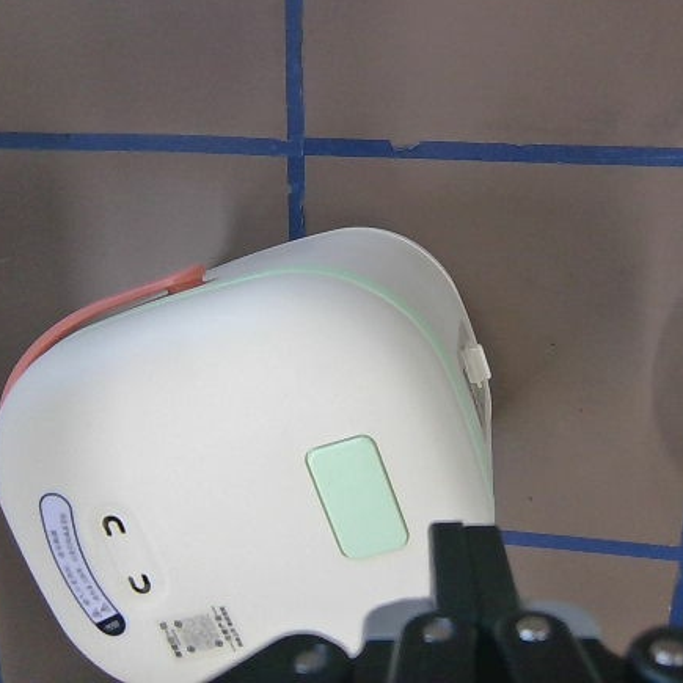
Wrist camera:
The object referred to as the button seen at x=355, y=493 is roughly 44mm long.
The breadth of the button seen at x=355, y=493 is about 25mm.
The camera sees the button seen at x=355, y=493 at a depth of 254mm.
